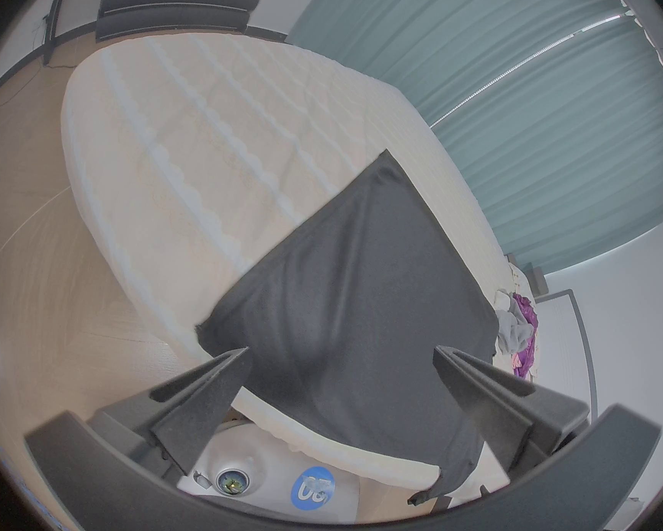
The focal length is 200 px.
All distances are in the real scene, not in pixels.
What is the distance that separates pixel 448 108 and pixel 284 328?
169.9 centimetres

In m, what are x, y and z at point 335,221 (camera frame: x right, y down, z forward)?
(0.004, -0.052, 0.231)

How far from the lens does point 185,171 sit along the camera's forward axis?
145 millimetres

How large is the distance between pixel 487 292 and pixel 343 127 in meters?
0.65

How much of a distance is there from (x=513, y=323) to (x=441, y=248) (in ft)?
1.52

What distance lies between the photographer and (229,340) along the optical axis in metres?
0.14

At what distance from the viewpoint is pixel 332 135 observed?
0.29 meters

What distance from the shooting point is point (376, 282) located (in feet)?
0.79

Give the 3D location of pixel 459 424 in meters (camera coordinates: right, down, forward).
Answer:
(0.228, 0.294, 0.262)

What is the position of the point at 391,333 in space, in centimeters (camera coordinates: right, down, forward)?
(7.3, 8.4, 23.1)

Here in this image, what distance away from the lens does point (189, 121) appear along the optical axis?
15.4cm

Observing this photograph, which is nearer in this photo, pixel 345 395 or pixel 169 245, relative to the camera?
pixel 169 245

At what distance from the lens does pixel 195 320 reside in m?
0.13

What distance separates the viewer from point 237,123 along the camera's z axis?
190 mm

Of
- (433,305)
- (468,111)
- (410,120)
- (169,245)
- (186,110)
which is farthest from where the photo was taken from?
(468,111)

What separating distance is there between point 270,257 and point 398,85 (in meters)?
1.73

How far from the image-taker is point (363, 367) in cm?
19.1

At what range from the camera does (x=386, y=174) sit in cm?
33.3

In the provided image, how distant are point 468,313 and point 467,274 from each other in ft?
0.35

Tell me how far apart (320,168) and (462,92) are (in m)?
1.55

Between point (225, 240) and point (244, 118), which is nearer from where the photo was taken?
point (225, 240)

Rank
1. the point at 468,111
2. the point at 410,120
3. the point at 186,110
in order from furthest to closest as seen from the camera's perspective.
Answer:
the point at 468,111, the point at 410,120, the point at 186,110

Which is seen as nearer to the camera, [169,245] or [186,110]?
[169,245]
